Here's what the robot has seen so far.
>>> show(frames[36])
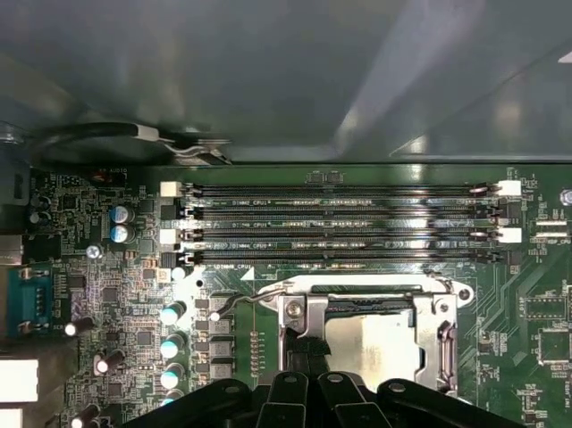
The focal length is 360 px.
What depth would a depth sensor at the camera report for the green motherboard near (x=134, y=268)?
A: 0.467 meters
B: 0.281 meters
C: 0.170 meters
C: 0.170 meters
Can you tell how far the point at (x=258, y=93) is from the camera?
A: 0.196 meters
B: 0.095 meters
B: 0.095 meters
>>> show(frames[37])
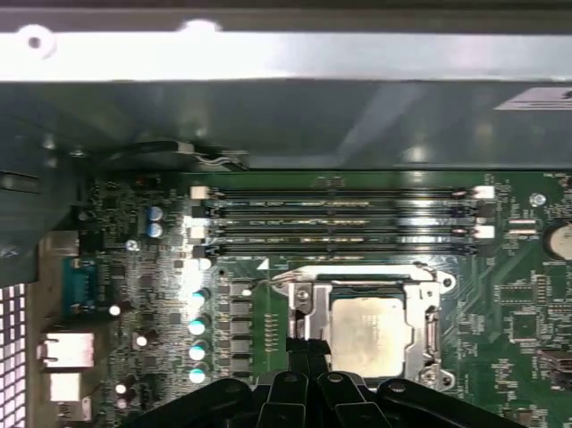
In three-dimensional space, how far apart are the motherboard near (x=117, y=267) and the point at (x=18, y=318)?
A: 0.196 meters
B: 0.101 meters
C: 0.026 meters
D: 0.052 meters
D: 0.052 meters
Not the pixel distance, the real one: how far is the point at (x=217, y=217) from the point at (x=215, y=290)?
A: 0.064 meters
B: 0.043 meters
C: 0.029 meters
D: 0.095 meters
B: 0.043 meters
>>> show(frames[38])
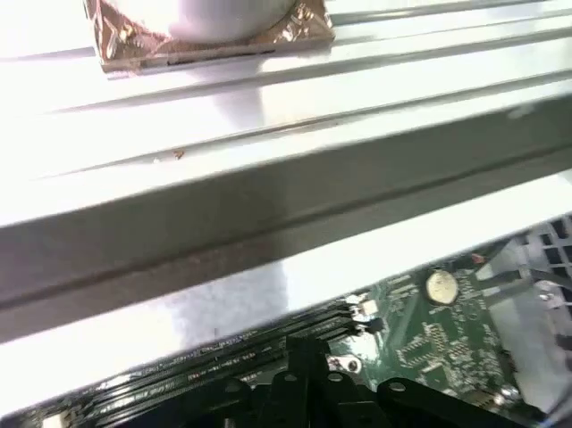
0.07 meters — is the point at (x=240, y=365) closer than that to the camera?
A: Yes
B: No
B: No
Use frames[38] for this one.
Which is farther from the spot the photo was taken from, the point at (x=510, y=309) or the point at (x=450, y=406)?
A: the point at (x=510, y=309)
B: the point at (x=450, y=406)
A: the point at (x=510, y=309)
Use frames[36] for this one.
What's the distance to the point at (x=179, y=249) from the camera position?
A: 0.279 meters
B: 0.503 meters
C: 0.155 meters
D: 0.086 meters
C: 0.155 meters
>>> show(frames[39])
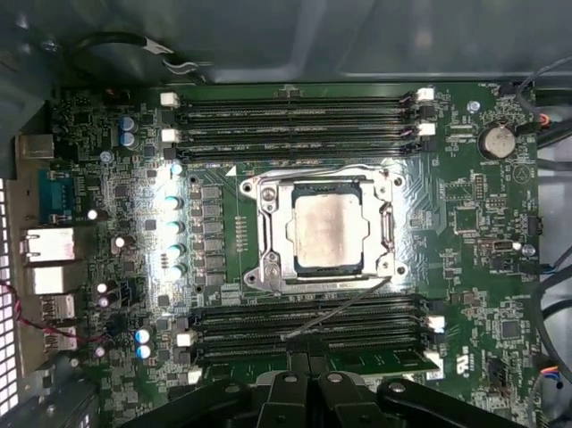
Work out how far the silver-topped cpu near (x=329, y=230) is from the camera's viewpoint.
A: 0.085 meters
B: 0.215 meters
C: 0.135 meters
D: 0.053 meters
B: 0.215 meters
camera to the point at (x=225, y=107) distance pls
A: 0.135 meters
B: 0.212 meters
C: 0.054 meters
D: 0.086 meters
B: 0.212 meters
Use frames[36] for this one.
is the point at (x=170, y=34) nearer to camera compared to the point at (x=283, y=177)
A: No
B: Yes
B: Yes
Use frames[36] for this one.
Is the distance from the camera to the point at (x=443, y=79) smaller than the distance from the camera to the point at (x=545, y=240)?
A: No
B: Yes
B: Yes
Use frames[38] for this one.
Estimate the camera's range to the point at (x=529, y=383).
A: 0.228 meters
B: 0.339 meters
A: 0.228 meters
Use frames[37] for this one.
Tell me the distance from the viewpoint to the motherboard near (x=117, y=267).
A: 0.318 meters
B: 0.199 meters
B: 0.199 meters
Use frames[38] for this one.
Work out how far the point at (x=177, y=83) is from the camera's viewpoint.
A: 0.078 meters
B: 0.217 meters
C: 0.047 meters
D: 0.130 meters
B: 0.217 meters
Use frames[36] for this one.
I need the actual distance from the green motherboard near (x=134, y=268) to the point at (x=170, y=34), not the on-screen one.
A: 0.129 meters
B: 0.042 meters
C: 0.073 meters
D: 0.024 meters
A: 0.129 meters
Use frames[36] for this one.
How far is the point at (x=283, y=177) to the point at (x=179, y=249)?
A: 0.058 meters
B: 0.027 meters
A: 0.058 meters
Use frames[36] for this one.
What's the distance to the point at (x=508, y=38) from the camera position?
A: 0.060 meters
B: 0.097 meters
A: 0.060 meters
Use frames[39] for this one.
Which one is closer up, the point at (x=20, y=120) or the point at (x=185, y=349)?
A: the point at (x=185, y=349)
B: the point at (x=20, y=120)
B: the point at (x=20, y=120)
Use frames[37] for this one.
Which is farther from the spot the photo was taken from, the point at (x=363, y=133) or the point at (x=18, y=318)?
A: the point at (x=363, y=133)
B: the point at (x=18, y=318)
B: the point at (x=18, y=318)
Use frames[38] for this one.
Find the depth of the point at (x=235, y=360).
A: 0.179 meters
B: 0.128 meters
A: 0.179 meters
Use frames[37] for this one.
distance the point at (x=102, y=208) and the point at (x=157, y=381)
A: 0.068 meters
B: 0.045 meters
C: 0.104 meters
C: 0.104 meters
